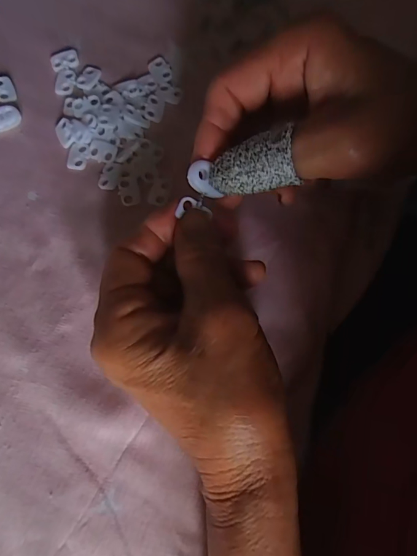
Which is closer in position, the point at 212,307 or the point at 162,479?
the point at 212,307

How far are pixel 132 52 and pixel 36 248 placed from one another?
151mm

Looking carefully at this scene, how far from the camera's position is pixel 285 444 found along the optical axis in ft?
0.497

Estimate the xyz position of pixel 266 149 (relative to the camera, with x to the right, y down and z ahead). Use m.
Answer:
(0.025, -0.055, 0.177)

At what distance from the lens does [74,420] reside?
20.3 cm

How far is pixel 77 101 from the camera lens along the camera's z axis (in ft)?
0.854

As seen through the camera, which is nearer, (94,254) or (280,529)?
(280,529)

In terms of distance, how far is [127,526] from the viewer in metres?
0.193

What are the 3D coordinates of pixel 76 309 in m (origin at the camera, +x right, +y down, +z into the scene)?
(-0.075, 0.018, 0.225)

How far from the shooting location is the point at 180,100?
0.890 ft

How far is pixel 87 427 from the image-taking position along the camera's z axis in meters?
0.203

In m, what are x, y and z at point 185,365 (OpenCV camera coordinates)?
(-0.009, 0.034, 0.154)

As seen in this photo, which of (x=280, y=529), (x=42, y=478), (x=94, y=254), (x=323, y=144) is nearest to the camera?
(x=280, y=529)

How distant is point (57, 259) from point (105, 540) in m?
0.150

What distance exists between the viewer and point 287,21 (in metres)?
0.296

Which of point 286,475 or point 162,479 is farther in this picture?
point 162,479

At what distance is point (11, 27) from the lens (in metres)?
0.282

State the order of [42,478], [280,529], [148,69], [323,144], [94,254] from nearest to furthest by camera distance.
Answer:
[280,529]
[323,144]
[42,478]
[94,254]
[148,69]

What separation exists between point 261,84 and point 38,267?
153 mm

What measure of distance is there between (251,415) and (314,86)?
0.141 metres

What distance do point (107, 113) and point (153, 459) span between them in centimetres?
20.6

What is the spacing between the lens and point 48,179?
250 millimetres

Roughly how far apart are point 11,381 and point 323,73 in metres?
0.212
